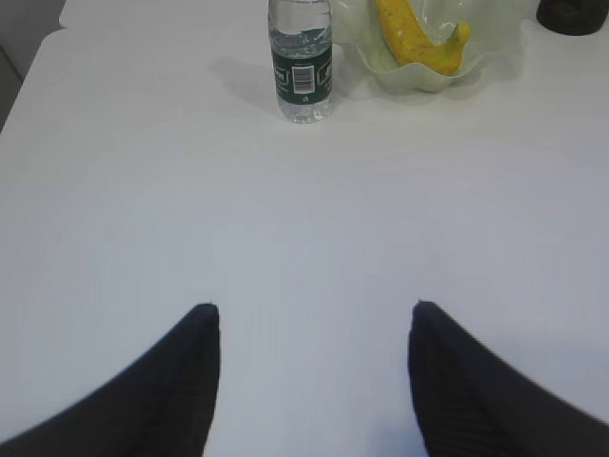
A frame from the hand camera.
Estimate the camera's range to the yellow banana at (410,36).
Estimated at 51.7 centimetres.
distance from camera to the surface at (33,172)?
About 46.7 centimetres.
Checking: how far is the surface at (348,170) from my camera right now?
44.3 centimetres from the camera.
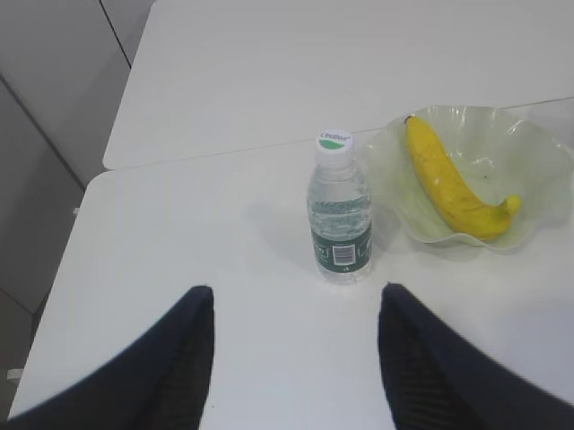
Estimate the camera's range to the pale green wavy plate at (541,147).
Estimated at 48.6 centimetres.
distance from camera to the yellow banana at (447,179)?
About 48.6 centimetres.
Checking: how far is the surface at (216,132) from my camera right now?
65.5 centimetres from the camera.
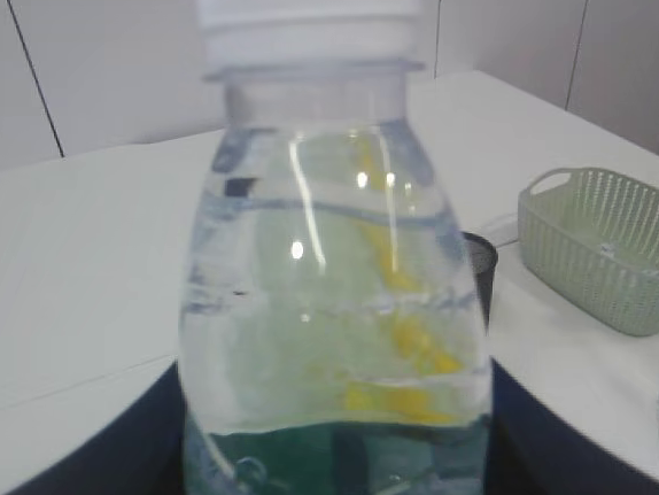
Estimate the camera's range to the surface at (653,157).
Estimated at 91.2 centimetres.
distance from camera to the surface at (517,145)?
About 97.9 centimetres.
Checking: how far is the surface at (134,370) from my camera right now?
61.9 centimetres from the camera.
